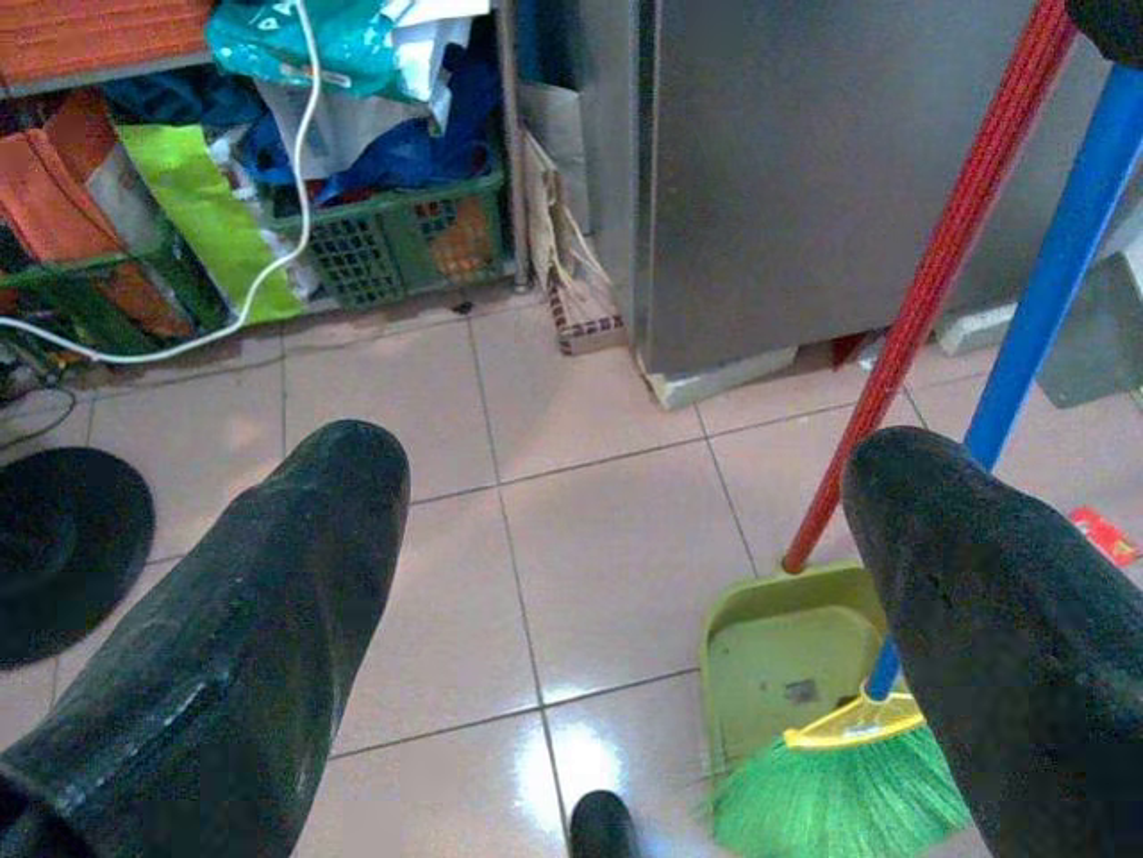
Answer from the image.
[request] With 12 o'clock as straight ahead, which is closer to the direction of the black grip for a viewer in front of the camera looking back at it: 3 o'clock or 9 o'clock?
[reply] 3 o'clock
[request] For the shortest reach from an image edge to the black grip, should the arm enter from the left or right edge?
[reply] left
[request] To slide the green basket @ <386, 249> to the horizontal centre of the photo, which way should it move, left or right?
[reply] right
